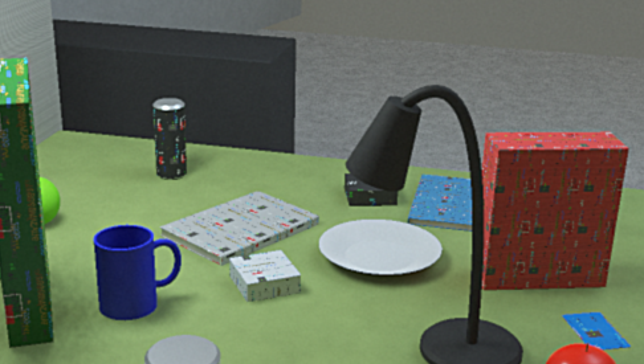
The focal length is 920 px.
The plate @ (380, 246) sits 1.37 m from the camera.
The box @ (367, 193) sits 1.51 m from the camera.
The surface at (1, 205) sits 1.03 m from the camera.
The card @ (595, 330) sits 1.17 m from the camera.
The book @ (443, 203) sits 1.51 m from the camera.
